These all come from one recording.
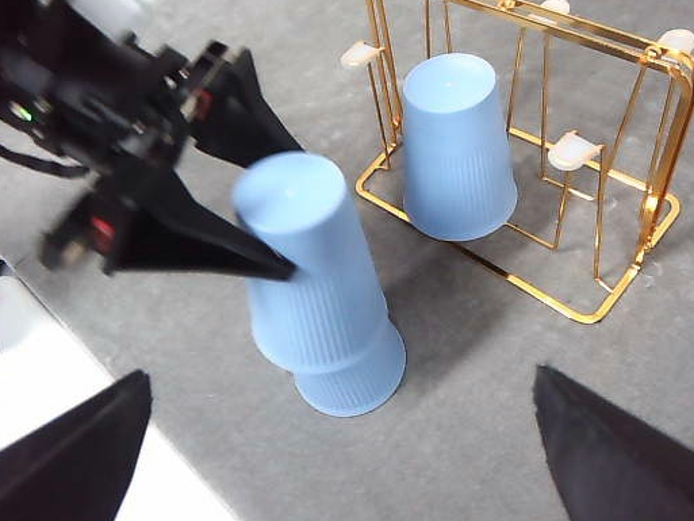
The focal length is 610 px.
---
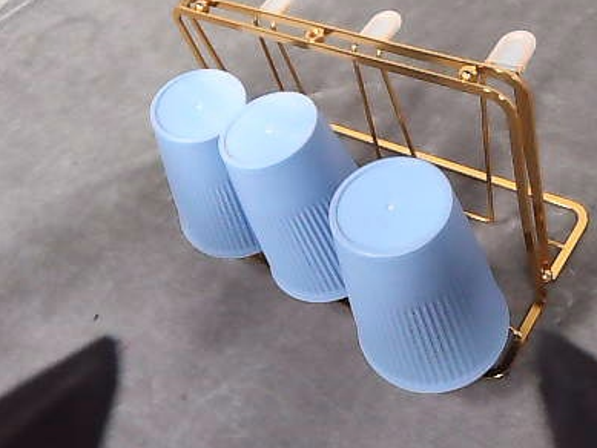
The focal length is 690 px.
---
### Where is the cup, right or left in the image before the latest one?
right

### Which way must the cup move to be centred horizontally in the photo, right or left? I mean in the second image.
left

